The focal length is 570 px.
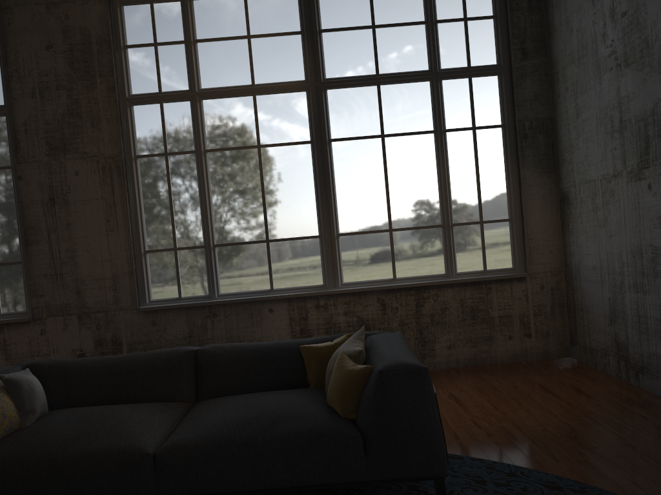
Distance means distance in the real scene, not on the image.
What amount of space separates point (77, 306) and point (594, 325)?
5.39 metres

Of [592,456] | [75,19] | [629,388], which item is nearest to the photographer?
[592,456]

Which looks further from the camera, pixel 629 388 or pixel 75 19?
pixel 75 19

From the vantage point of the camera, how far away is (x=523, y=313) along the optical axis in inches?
248

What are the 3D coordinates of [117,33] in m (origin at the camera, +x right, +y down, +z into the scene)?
(-2.29, -2.50, 6.13)

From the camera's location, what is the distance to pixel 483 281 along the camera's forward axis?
6268mm

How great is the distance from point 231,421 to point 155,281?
11.6 ft

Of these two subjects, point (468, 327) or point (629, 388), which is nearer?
point (629, 388)

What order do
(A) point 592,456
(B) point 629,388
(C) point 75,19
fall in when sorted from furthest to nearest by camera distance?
1. (C) point 75,19
2. (B) point 629,388
3. (A) point 592,456

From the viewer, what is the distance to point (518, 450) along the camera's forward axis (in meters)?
3.79

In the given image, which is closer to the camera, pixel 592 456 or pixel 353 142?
pixel 592 456

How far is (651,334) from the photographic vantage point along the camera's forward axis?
4706 mm

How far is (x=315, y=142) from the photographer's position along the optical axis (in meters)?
6.21

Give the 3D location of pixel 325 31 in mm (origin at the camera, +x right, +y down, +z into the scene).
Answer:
(-59, -2548, 6204)

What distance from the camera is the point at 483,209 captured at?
6312mm

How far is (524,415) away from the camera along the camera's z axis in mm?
4481

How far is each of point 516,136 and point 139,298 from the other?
4.49 metres

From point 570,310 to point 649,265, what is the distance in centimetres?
162

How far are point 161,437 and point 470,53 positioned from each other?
5150mm

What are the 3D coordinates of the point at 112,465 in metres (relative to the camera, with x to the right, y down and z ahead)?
(-1.10, 1.01, 2.88)

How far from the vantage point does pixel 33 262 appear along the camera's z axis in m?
6.16

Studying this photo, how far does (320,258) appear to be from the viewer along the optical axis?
6291 mm

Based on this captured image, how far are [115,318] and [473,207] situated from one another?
4.09 metres
